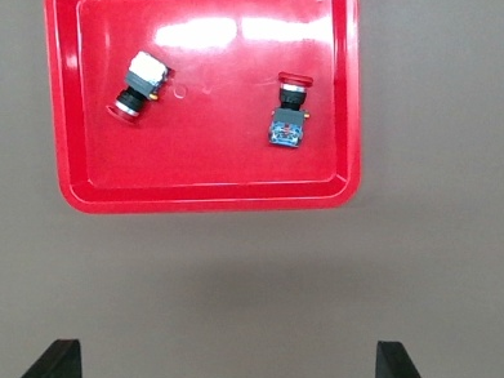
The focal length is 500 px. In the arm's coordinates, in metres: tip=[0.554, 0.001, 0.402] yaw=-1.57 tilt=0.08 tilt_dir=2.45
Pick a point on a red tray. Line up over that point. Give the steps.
Red tray: pixel (233, 22)
Where the gripper would land: (271, 164)
Gap right in the image ≈ -0.038 m
Gap up in the image ≈ 0.158 m
Image right, in the arm's axes = (cos(yaw), sin(yaw)) = (cos(-1.57), sin(-1.57)) = (0.001, -1.000)
Image up, in the arm's axes = (-sin(yaw), cos(yaw)) = (1.000, 0.001)
Move = gap right * image right + gap up * image up = -0.038 * (0.001, -1.000) + 0.158 * (1.000, 0.001) = (0.158, 0.038) m
Goal = tip + move = (0.554, 0.001) + (0.158, 0.038) = (0.712, 0.039) m
Distance to move = sqrt(0.158^2 + 0.038^2) = 0.163 m
Already lined up (within 0.02 m)? 0.163 >= 0.02, so no
